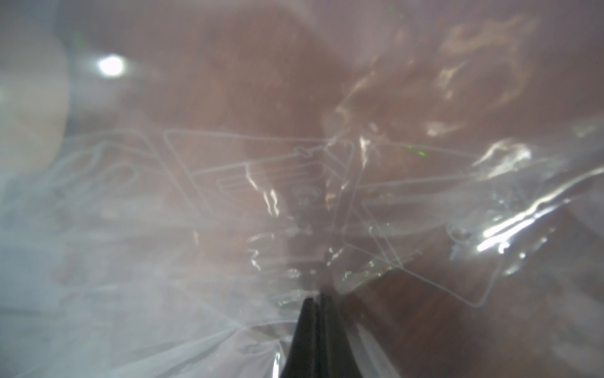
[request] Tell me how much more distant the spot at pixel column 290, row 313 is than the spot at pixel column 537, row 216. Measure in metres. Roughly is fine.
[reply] 0.06 m.
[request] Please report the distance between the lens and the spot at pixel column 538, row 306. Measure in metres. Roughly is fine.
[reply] 0.06 m.
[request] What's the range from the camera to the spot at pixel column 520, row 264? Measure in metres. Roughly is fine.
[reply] 0.06 m.
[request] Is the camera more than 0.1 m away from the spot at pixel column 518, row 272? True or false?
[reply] False.
